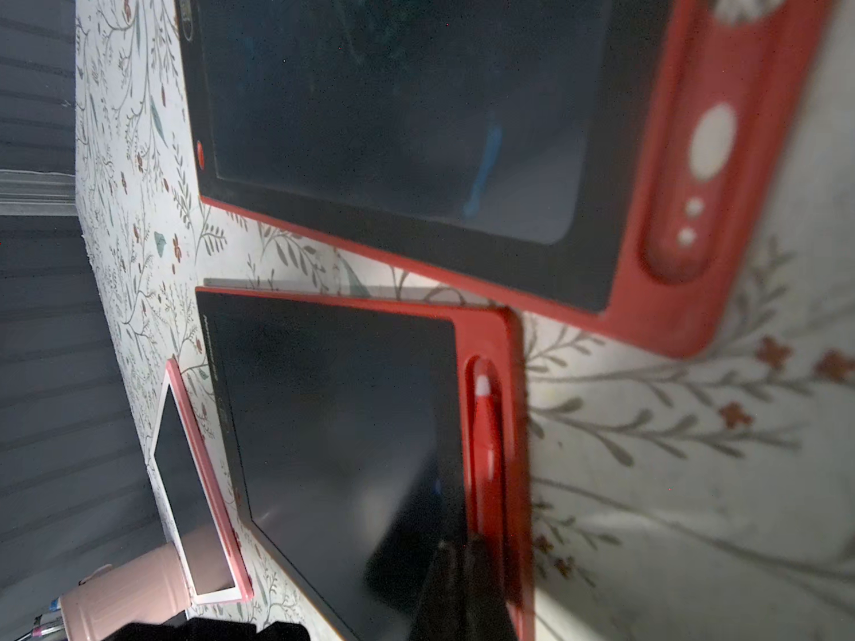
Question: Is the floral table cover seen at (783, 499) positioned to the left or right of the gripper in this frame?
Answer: right

